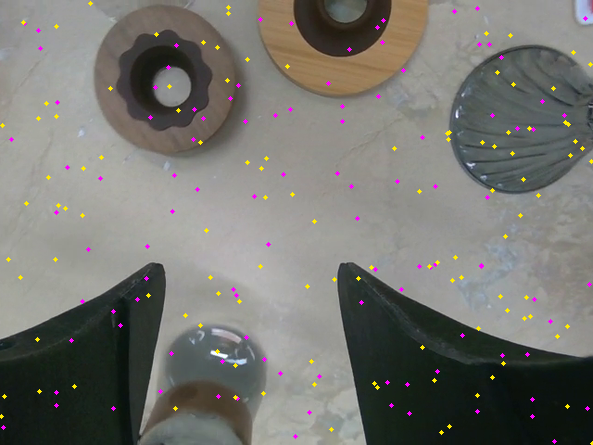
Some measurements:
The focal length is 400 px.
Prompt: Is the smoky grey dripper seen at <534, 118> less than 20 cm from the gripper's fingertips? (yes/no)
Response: no

